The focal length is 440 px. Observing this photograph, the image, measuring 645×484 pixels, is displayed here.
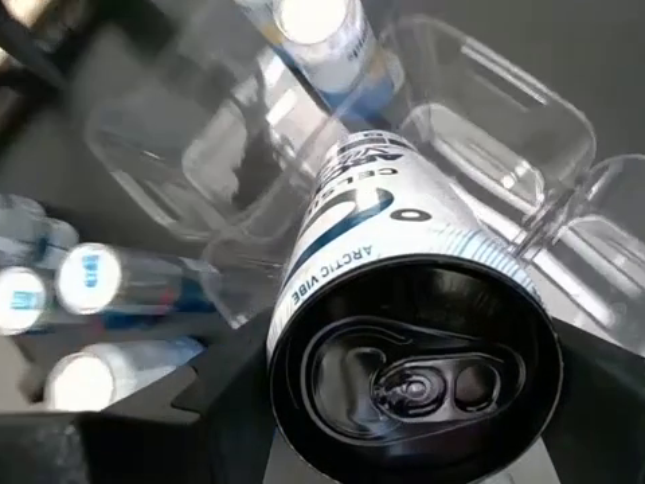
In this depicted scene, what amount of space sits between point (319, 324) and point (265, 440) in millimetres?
28

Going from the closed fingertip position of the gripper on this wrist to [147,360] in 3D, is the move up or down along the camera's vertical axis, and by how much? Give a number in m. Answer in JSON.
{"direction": "down", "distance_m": 0.077}

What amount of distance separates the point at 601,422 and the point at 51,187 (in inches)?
24.85

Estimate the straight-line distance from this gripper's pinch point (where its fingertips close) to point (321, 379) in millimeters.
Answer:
32

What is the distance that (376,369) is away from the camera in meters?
0.082

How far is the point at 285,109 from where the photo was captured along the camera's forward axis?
46.1 cm

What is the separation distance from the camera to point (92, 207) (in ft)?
1.753

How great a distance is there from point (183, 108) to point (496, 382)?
0.503 meters

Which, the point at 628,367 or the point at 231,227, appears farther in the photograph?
the point at 231,227

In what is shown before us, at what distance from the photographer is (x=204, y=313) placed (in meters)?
0.453

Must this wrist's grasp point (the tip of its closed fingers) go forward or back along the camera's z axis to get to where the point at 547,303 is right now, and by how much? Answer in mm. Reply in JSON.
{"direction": "forward", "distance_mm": 236}

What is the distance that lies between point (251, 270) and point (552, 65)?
1.119ft

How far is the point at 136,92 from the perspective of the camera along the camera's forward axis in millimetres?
539

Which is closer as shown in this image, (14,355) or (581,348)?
(581,348)

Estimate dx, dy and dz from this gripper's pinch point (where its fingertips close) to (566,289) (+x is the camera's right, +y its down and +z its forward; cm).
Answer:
(18.0, 2.0, 23.3)

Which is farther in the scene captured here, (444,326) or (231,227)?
(231,227)

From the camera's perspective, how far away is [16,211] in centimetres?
46.5

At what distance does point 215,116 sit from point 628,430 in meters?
0.489

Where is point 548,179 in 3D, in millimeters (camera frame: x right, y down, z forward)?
(195, -54, 359)

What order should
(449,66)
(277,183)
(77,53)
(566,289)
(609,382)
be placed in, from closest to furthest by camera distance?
(609,382)
(566,289)
(449,66)
(277,183)
(77,53)

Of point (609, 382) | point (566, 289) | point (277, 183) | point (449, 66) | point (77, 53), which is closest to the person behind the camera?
point (609, 382)

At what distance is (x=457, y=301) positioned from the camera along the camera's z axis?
0.258 feet

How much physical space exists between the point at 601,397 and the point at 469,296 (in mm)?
27

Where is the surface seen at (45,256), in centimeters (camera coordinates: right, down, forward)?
(-29.3, 1.5, 48.5)

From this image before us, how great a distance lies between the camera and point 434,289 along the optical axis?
78 mm

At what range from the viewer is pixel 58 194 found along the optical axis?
21.95 inches

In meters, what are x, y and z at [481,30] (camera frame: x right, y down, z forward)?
(0.151, -0.201, 0.400)
